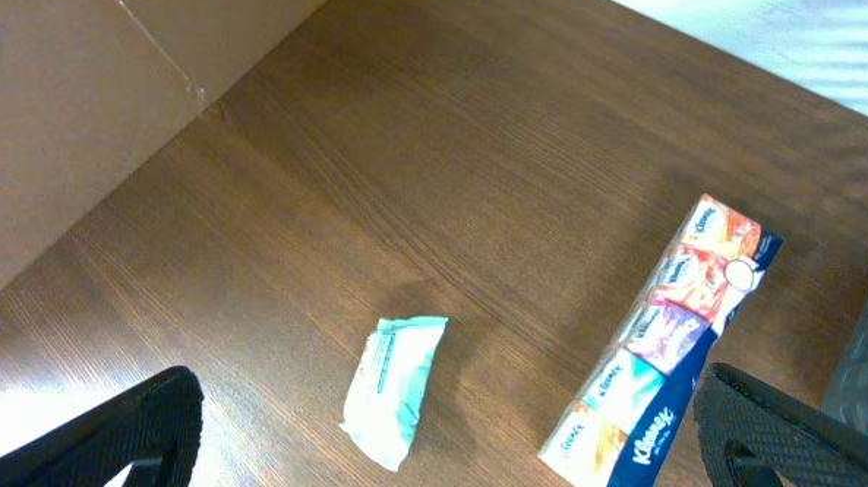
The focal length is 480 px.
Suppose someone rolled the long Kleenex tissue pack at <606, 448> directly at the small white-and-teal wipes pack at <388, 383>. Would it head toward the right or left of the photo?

Left

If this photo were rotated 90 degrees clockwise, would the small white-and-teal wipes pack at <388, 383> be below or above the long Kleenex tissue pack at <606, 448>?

Above

